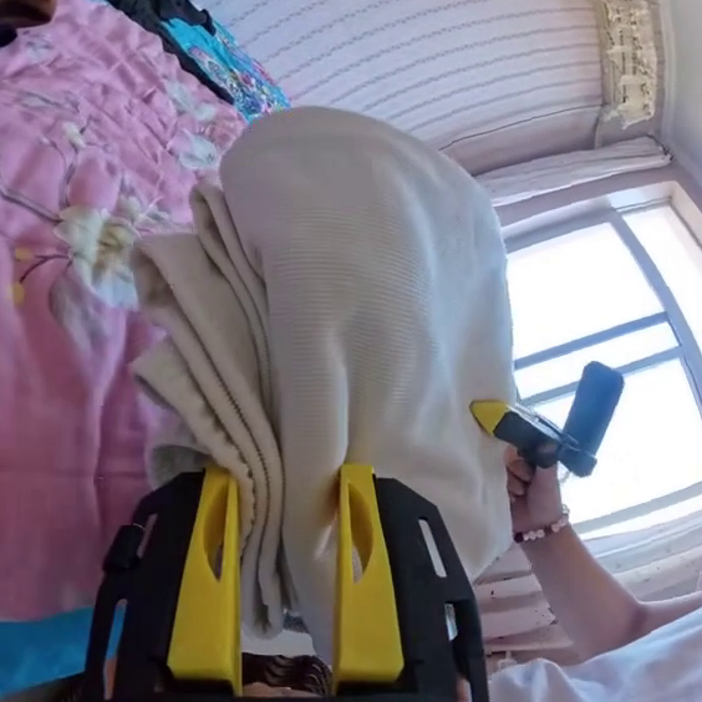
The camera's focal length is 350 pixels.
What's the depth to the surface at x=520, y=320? 2.230m
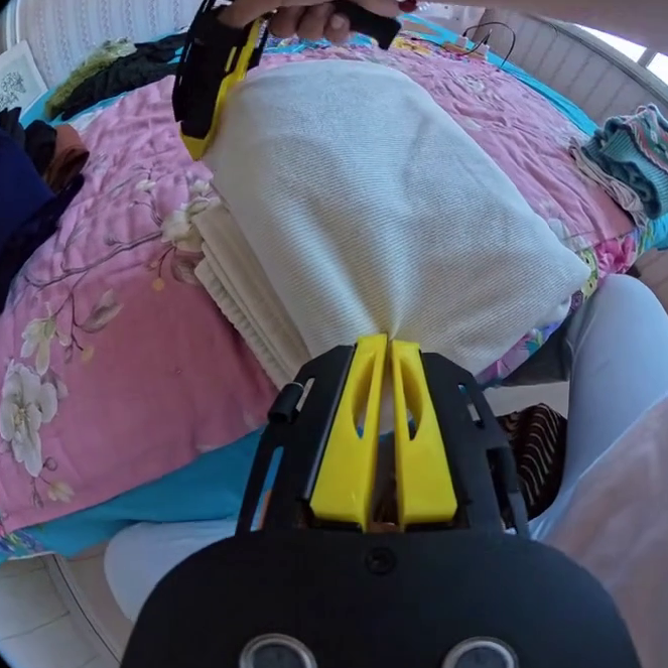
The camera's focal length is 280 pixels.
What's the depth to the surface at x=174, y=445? 0.234m
